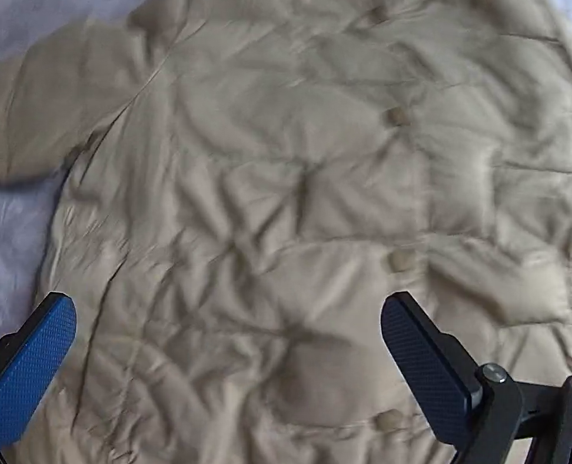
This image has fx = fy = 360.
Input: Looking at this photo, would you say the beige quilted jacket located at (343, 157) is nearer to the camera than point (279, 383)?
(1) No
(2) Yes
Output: (1) No
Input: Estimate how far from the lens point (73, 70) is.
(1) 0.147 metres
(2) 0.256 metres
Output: (2) 0.256 metres
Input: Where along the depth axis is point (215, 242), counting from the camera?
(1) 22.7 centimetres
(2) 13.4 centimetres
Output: (1) 22.7 centimetres
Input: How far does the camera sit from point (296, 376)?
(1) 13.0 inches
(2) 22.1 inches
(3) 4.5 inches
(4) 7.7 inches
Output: (4) 7.7 inches
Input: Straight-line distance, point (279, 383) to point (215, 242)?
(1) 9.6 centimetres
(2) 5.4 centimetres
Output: (1) 9.6 centimetres
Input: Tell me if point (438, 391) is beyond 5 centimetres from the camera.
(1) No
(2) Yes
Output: (2) Yes
